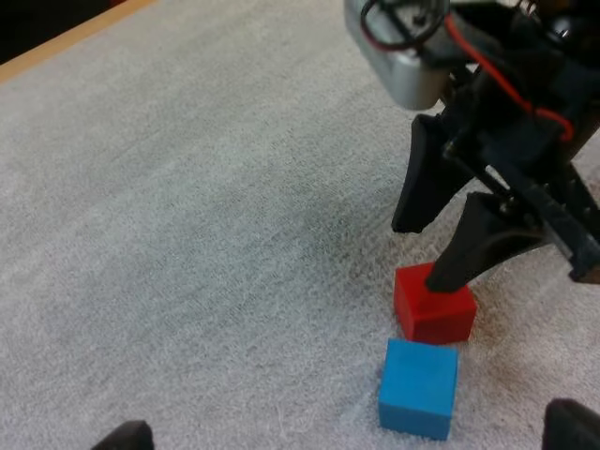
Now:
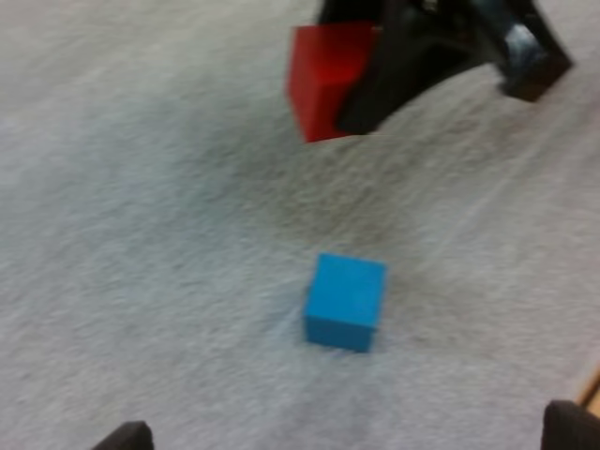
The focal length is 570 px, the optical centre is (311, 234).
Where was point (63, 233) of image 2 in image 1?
[144, 317]
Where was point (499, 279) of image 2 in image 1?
[574, 363]
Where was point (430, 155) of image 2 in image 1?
hidden
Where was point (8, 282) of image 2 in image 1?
[94, 365]
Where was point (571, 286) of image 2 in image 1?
out of view
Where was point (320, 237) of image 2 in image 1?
[388, 319]
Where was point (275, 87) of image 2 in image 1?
[338, 173]
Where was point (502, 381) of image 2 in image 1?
out of view
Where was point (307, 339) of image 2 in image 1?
[381, 425]
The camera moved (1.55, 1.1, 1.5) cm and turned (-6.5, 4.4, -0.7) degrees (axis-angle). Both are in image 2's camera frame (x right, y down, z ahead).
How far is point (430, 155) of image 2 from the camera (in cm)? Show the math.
Same point in image 1: hidden, so can't triangulate
Depth by eye ≈ 39.6 cm
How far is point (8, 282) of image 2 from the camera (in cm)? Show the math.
Same point in image 1: (94, 365)
Lens distortion: small
Corrected for the turn = (94, 365) rotated by (6.5, -4.4, 0.7) degrees = (46, 299)
Shift in x = 46 - 8 = 38 px
Pixels from centre = 46 - 311 = -265 px
Depth = (focal length × move right - pixels from centre × move ahead) / shift = (570 × 1.55 - (-265) × 1.5) / 38 = (883.5 - (-397.5)) / 38 = 1281 / 38 = 33.7 cm
